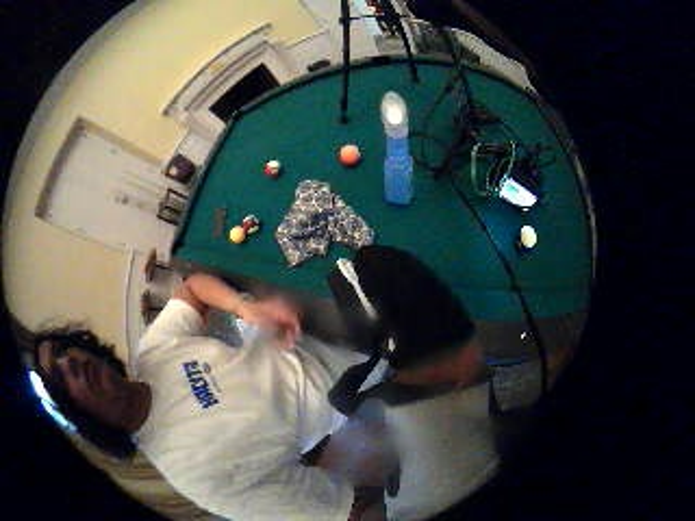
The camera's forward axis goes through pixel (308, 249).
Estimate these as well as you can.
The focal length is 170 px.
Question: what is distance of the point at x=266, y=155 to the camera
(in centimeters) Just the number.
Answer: 67.9

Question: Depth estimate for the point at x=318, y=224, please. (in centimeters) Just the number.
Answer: 40.9

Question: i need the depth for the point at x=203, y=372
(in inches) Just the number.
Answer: 11.4

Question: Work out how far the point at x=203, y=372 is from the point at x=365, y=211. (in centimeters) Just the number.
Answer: 55.5

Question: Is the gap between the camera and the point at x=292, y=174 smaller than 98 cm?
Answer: yes

